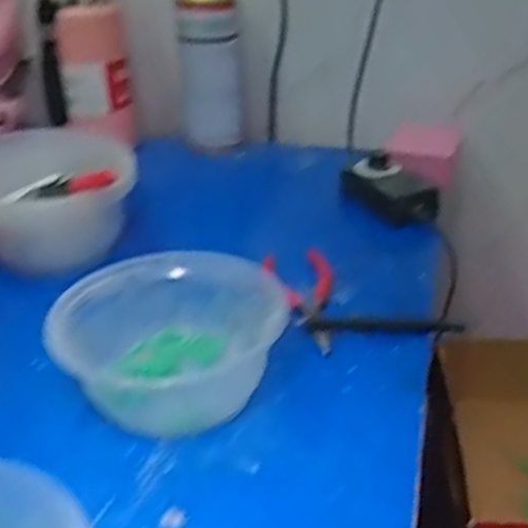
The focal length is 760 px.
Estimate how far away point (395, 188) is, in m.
0.676
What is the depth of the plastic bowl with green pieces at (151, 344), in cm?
46.8
